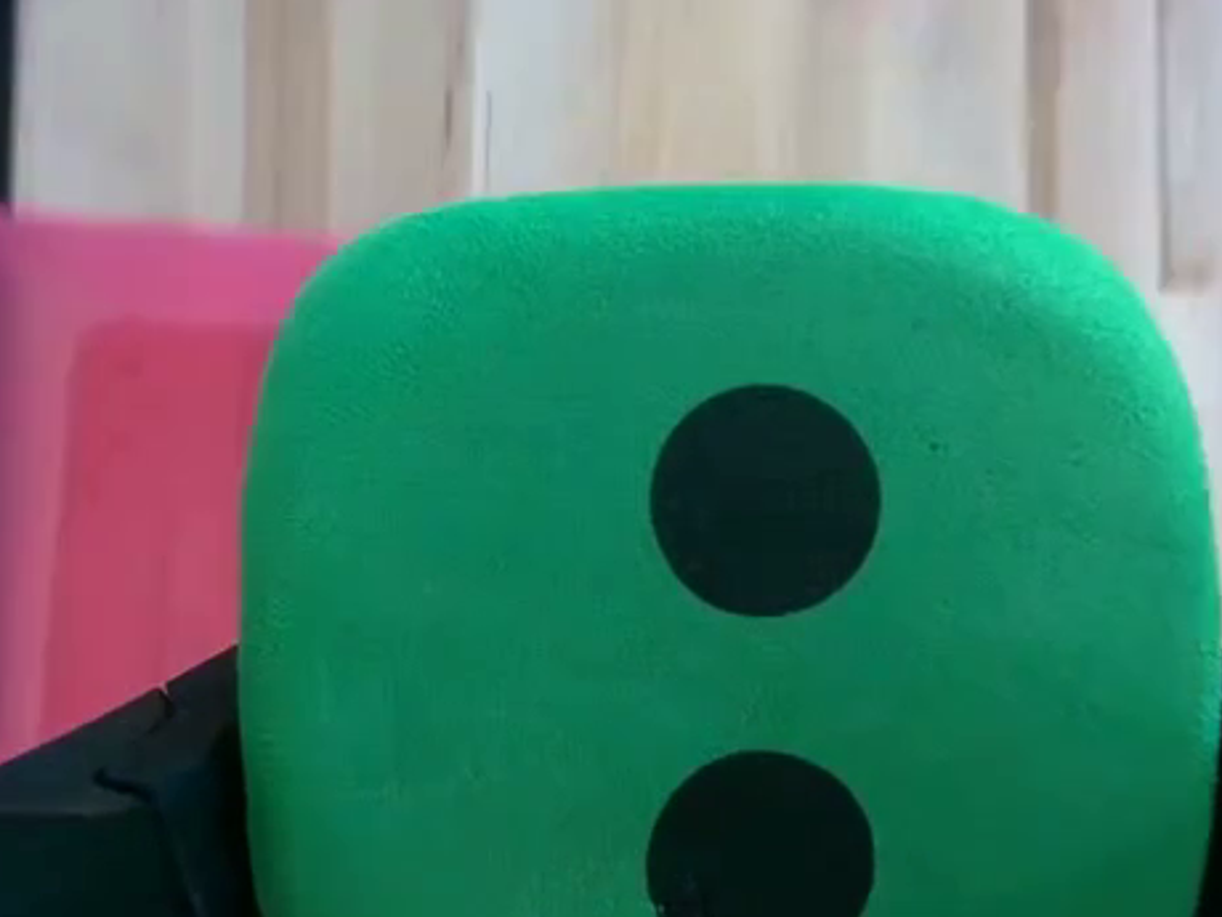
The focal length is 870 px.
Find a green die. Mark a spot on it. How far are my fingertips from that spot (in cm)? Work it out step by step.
Where the fingertips would meet: pixel (714, 622), depth: about 10.9 cm
Green die: pixel (715, 562), depth: about 6.2 cm
Forward = object depth - fingertip depth = 6.2 - 10.9 = -4.7 cm
Right of the fingertips: about -0.4 cm
Down from the fingertips: about -1.2 cm
Total distance = sqrt(forward^2 + right^2 + down^2) = sqrt((-4.7)^2 + (-0.4)^2 + (-1.2)^2) = 4.9 cm
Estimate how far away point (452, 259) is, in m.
0.062
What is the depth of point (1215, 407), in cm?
27.5
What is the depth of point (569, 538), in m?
0.062
